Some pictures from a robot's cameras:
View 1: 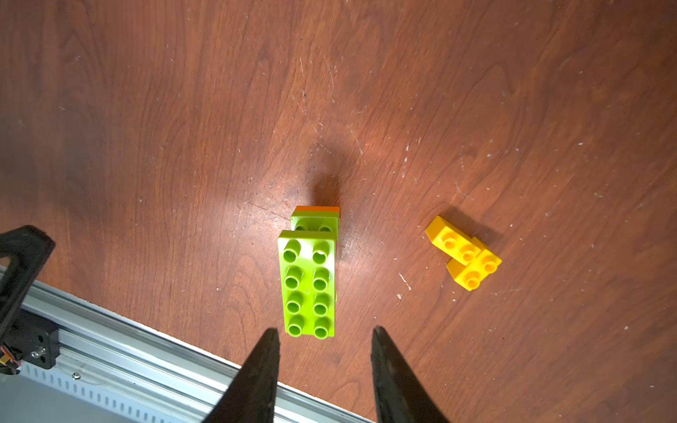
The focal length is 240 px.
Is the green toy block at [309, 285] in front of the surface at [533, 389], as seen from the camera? yes
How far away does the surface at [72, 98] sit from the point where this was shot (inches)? about 7.4in
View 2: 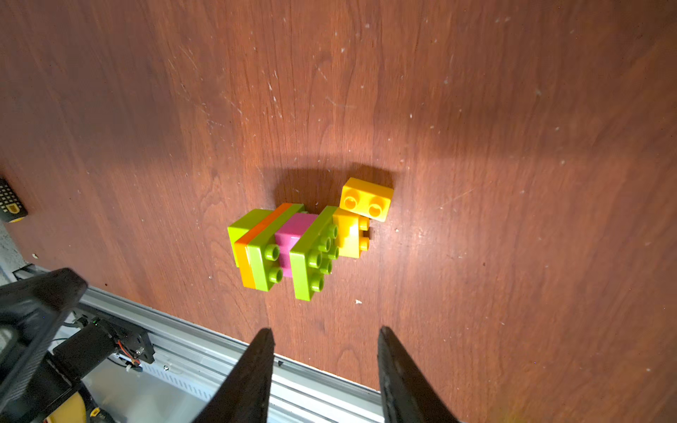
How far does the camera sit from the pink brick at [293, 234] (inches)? about 6.0in
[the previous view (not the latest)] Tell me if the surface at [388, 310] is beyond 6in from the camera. yes
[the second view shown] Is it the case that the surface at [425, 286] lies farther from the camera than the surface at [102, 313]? no
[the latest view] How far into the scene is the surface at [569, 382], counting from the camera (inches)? about 6.8in
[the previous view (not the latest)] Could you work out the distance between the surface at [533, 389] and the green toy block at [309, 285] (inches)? about 10.5in
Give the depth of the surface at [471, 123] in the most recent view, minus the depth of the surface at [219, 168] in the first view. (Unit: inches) -2.3in
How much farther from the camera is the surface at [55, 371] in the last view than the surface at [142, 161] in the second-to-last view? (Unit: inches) 6.3in
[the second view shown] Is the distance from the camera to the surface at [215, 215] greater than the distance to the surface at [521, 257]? yes
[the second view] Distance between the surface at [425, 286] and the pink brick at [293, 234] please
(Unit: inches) about 4.3in
